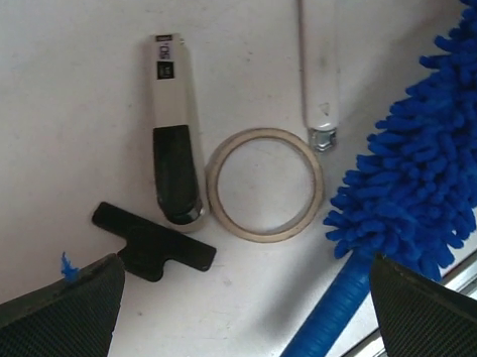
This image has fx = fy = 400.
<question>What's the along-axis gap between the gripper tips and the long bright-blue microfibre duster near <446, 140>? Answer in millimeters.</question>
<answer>Roughly 113 mm.</answer>
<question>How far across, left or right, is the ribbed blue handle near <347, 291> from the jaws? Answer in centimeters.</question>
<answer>6.4 cm right, more or less.</answer>
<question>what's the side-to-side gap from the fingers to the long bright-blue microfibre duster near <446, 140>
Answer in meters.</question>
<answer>My estimate is 0.125 m right.</answer>
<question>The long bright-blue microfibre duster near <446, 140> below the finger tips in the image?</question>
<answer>No.</answer>
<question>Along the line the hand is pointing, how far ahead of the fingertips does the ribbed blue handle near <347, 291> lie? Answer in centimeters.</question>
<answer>Something like 4.4 cm.</answer>
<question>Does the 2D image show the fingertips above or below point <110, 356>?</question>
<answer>The fingertips appear above point <110, 356> in the 2D image.</answer>
